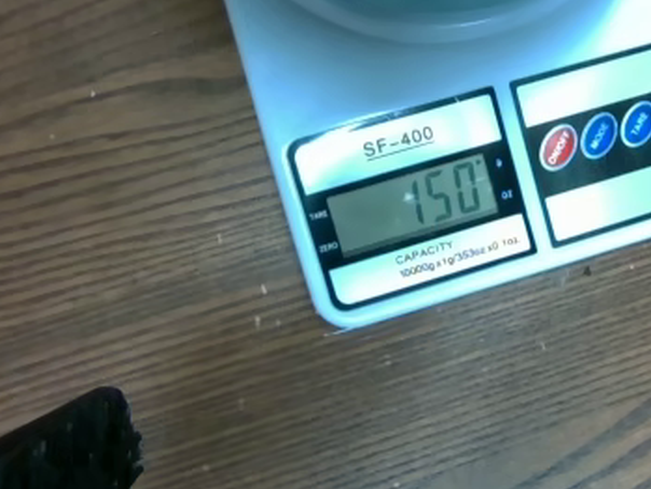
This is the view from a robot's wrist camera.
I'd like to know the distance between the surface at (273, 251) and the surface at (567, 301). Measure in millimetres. They're about 104 millimetres apart.
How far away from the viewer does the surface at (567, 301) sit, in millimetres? 205 millimetres.
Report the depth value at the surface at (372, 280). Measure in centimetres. It's 19.5 centimetres away.
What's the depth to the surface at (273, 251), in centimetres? That's 21.4 centimetres.
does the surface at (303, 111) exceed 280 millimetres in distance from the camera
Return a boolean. false
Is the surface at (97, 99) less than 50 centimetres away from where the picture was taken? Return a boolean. true
